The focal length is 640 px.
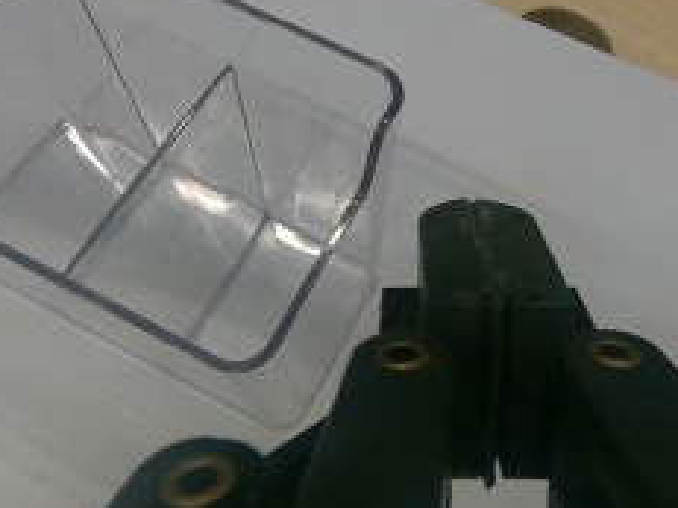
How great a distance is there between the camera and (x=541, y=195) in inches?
8.84

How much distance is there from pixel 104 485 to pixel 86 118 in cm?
12.4

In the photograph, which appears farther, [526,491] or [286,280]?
[286,280]

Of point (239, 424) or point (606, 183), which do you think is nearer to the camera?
point (239, 424)

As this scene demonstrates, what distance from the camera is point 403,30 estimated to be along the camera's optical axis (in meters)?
0.254

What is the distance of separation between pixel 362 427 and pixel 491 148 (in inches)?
7.35

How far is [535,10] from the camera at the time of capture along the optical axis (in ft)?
0.949

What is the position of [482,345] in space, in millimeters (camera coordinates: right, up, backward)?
(18, -11, -79)

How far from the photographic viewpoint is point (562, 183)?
0.226 metres

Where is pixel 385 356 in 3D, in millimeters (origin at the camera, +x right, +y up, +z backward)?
(6, -12, -73)

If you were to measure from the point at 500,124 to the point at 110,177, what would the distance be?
14.1 cm

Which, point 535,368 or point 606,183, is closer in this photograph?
point 535,368

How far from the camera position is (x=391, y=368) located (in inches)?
2.77

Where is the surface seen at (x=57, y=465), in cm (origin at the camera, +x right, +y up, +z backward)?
(-7.8, -5.9, -19.4)

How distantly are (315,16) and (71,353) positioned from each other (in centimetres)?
15.4

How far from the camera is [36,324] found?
0.689 ft

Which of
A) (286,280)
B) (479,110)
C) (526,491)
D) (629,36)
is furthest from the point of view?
(629,36)

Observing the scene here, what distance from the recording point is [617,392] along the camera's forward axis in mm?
64

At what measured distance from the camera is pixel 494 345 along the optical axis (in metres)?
0.079

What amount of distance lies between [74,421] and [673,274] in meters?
0.198

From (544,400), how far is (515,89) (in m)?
0.189

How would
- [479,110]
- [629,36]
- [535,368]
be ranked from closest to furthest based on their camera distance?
[535,368], [479,110], [629,36]

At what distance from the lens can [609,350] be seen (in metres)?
0.071
